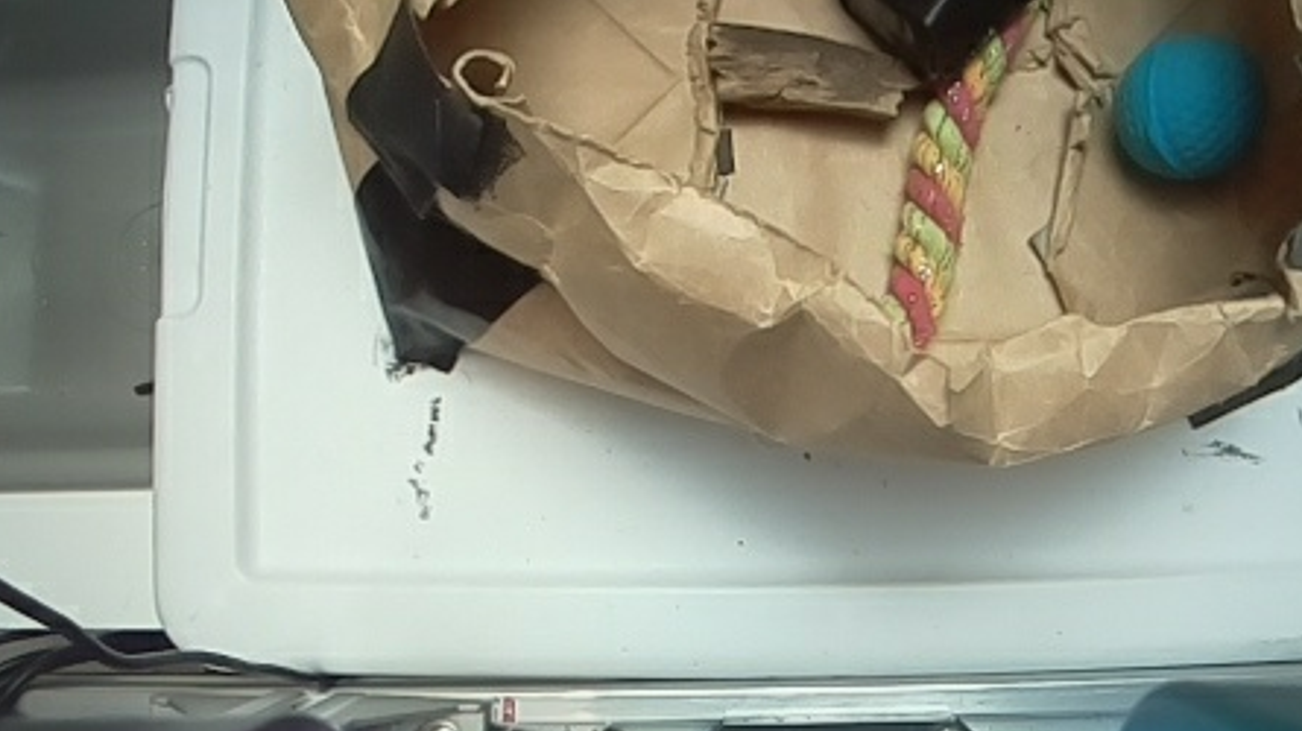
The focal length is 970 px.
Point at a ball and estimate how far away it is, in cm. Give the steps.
Pixel: (1192, 103)
Endpoints: (1113, 108), (1262, 108)
Size in the image = 1262 - 1113 = 149 px
Real size: about 3.9 cm
Distance from the camera = focal length * real size / size in the image = 970 * 3.9 / 149 = 25.4 cm
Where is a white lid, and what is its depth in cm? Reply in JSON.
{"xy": [849, 536], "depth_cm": 28.0}
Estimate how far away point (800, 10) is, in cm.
28.9
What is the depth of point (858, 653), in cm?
27.7
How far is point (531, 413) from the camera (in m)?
0.285
